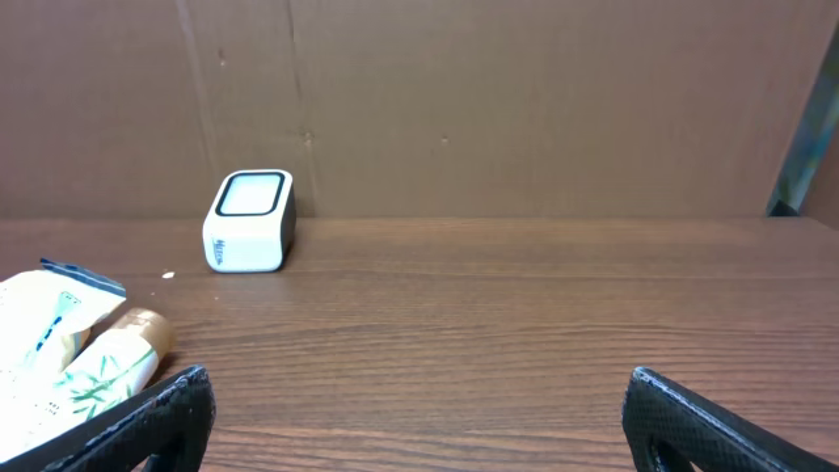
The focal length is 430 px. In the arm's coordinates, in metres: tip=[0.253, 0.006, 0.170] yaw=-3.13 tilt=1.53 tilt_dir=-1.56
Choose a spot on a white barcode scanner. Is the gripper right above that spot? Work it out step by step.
White barcode scanner: at (252, 216)
Where the gripper would land: below the picture
Error right in the picture ≈ -0.196 m
Error up in the picture ≈ 0.377 m
Picture right, in the arm's axes = (cos(yaw), sin(yaw)) = (cos(-3.13), sin(-3.13)) = (-1.000, -0.012)
Picture up, in the arm's axes = (-sin(yaw), cos(yaw)) = (0.012, -1.000)
Move = error right · picture right + error up · picture up = -0.196 · (-1.000, -0.012) + 0.377 · (0.012, -1.000) = (0.201, -0.375) m
Target = tip + move = (0.253, 0.006) + (0.201, -0.375) = (0.454, -0.369) m
Length of the move = √(0.201² + (-0.375)²) = 0.425 m
Lined up (within 0.02 m)? 0.425 ≥ 0.02, so no
